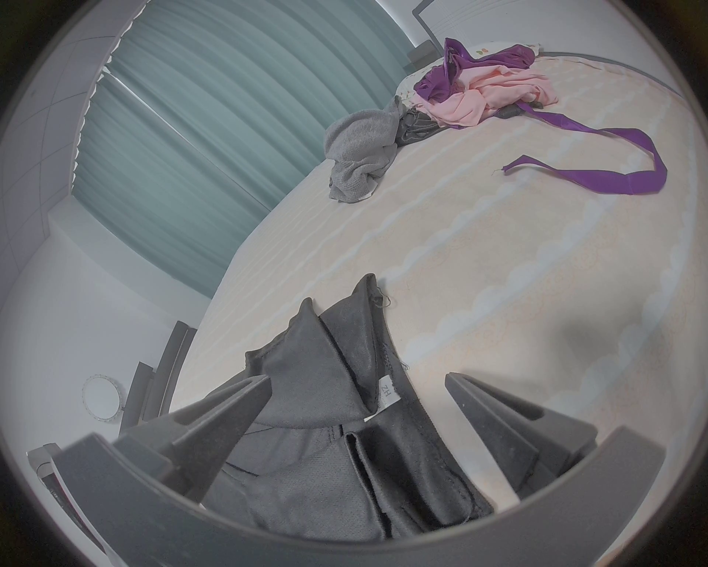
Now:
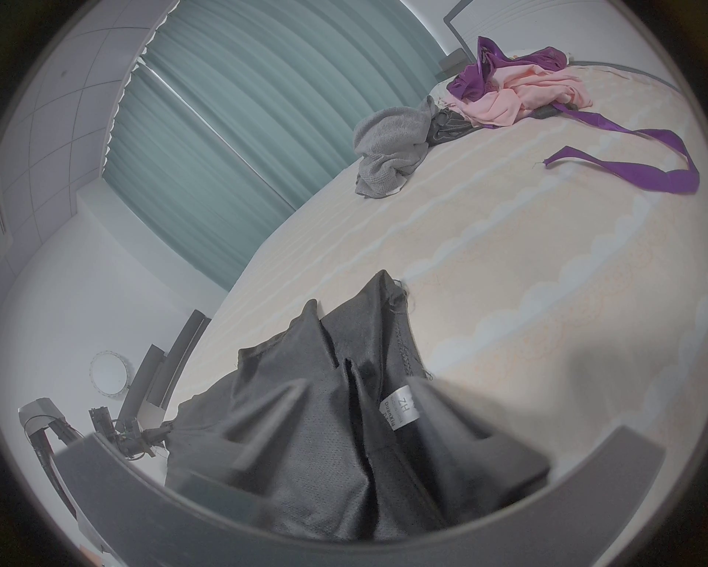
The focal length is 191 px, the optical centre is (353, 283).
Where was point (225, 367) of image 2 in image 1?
[224, 373]
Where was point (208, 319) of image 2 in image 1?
[193, 329]
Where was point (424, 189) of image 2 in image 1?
[393, 195]
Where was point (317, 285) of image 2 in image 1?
[302, 292]
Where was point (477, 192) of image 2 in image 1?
[441, 200]
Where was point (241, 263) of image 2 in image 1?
[219, 269]
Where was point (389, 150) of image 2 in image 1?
[359, 155]
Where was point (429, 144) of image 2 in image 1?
[398, 145]
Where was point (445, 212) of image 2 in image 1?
[412, 220]
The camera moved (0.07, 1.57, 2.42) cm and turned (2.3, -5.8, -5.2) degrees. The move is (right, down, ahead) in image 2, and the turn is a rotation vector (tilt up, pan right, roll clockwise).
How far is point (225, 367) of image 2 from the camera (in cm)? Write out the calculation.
Match in image 1: (224, 373)
Lens distortion: too large to triangulate
Depth by eye ≈ 31.1 cm
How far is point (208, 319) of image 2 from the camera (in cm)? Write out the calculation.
Match in image 1: (193, 329)
Lens distortion: too large to triangulate
Depth by eye ≈ 197.3 cm
